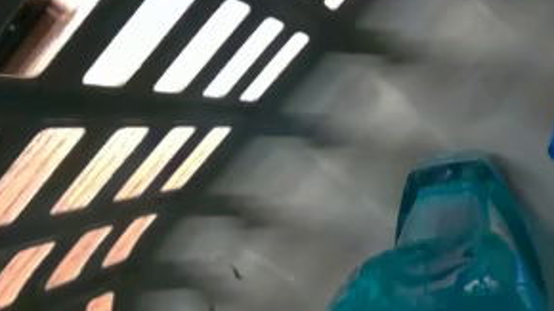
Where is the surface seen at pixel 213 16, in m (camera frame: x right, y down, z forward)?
(-0.012, -0.028, 0.126)

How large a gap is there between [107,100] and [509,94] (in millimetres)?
120

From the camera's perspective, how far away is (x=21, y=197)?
0.125 meters

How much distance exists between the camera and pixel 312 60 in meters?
0.191

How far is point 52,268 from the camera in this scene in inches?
6.43

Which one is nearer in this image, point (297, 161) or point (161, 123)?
point (161, 123)

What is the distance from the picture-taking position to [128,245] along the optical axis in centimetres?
19.5

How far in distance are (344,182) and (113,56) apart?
0.346ft

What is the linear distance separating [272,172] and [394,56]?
54 mm

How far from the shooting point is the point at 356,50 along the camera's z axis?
19.2cm

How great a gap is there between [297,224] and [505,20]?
9.3 centimetres

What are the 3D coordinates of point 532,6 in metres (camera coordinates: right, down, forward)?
(0.078, -0.046, 0.178)

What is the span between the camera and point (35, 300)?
0.546ft

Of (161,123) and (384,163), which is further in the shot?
(384,163)

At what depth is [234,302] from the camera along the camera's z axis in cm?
21.4

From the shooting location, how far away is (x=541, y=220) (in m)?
0.185

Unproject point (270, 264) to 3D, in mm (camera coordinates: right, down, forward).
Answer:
(-1, 36, 209)

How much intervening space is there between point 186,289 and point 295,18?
0.104 meters

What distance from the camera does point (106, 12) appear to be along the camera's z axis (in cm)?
10.0

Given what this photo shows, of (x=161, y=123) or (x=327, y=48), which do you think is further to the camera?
(x=327, y=48)

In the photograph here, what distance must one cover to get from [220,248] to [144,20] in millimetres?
117
